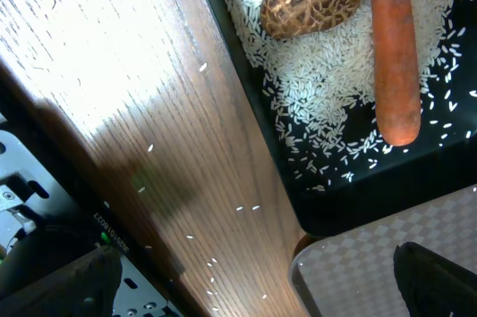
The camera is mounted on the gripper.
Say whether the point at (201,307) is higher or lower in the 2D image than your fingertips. lower
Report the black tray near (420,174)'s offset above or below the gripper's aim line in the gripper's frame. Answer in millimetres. 49 millimetres down
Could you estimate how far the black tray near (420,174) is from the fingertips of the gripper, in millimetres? 203 millimetres
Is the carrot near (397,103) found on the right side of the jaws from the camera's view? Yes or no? yes
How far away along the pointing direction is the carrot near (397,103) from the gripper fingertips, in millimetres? 114 millimetres
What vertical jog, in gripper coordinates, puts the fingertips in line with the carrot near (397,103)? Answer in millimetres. 21 millimetres up
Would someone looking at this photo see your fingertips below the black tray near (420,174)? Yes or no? yes
